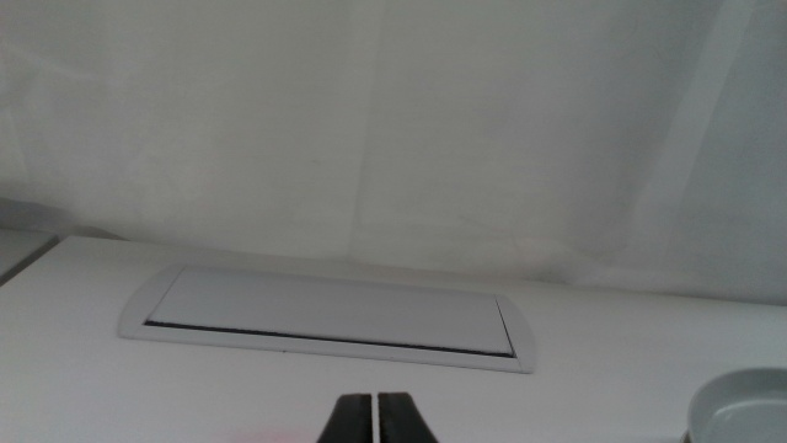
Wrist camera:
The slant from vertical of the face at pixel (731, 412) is 78°.
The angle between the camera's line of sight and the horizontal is 23°.
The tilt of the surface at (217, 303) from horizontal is 1°.
